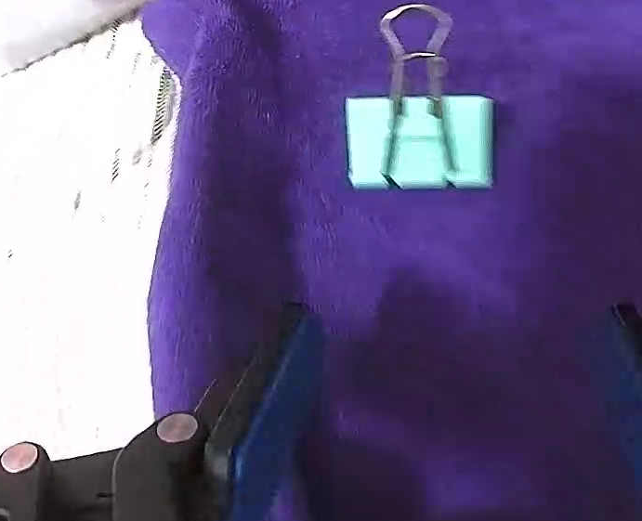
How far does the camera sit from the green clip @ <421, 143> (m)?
The green clip @ <421, 143> lies at roughly 0.163 metres from the camera.

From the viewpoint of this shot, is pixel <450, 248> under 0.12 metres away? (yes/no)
No

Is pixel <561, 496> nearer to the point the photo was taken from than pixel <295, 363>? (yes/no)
No

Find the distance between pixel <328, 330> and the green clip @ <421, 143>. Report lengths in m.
distance from pixel <328, 330> to the green clip @ <421, 143> is roughly 0.060 metres

